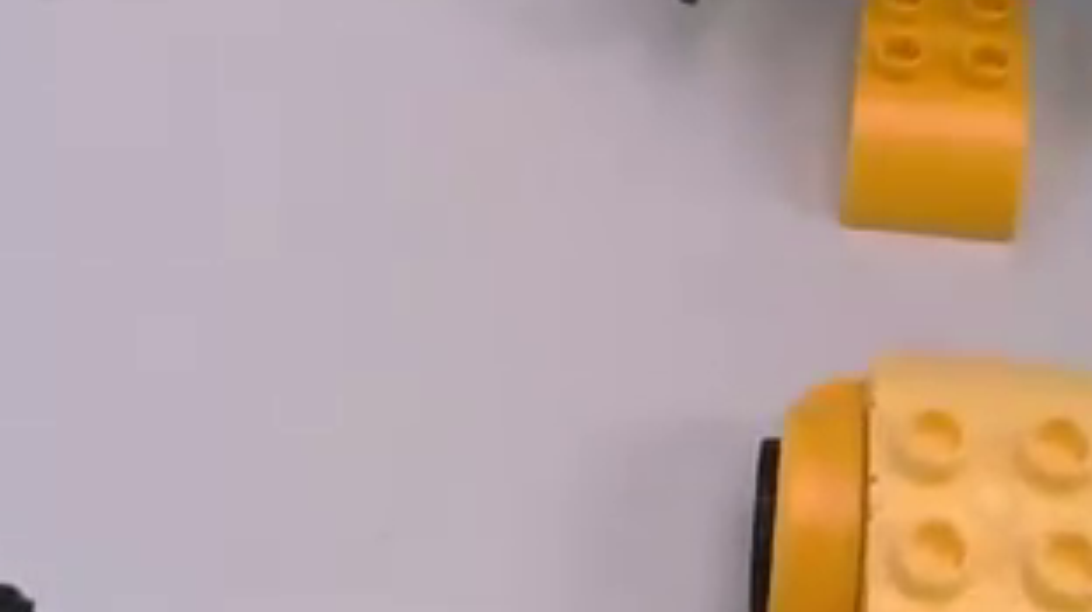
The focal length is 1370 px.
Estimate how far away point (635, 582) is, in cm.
20.8
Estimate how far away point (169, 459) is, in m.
0.223
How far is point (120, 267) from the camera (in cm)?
25.0
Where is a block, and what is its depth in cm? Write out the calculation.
Pixel: (936, 110)
Endpoints: (853, 96), (1030, 114)
Apparent span = √((1030 - 853)² + (114 - 96)²) = 178 px
Physical span ≈ 3.2 cm
Depth = focal length × physical span / apparent span = 1370 × 3.2 / 178 = 24.6 cm
